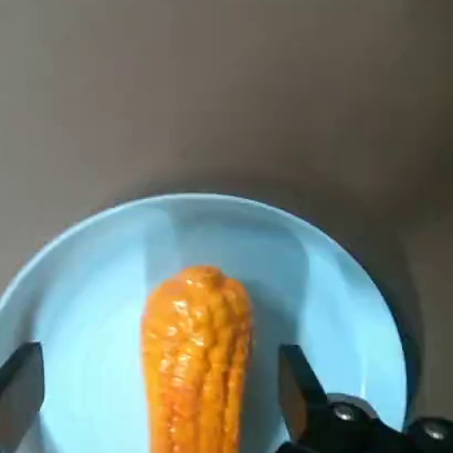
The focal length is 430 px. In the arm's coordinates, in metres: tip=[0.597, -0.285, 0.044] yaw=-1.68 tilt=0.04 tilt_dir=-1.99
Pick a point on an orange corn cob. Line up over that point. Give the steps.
Orange corn cob: pixel (197, 344)
Where the gripper would land: (163, 348)
Gap right in the image ≈ 0.012 m
Gap up in the image ≈ 0.002 m
Image right, in the arm's axes = (cos(yaw), sin(yaw)) = (cos(-1.68), sin(-1.68)) = (-0.109, -0.994)
Image up, in the arm's axes = (-sin(yaw), cos(yaw)) = (0.994, -0.109)
Move = gap right × image right + gap up × image up = 0.012 × (-0.109, -0.994) + 0.002 × (0.994, -0.109) = (0.001, -0.012) m
Target = tip + move = (0.597, -0.285) + (0.001, -0.012) = (0.598, -0.297) m
Length of the move = √(0.001² + (-0.012)²) = 0.012 m
Lined up already (within 0.02 m)? 0.012 < 0.02, so yes
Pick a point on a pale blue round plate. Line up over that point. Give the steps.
Pale blue round plate: pixel (81, 299)
Where the gripper would land: (163, 348)
Gap right in the image ≈ -0.038 m
Gap up in the image ≈ 0.006 m
Image right, in the arm's axes = (cos(yaw), sin(yaw)) = (cos(-1.68), sin(-1.68)) = (-0.109, -0.994)
Image up, in the arm's axes = (-sin(yaw), cos(yaw)) = (0.994, -0.109)
Move = gap right × image right + gap up × image up = -0.038 × (-0.109, -0.994) + 0.006 × (0.994, -0.109) = (0.010, 0.037) m
Target = tip + move = (0.597, -0.285) + (0.010, 0.037) = (0.607, -0.248) m
Length of the move = √(0.010² + 0.037²) = 0.038 m
Lined up already (within 0.02 m)? 0.038 ≥ 0.02, so no
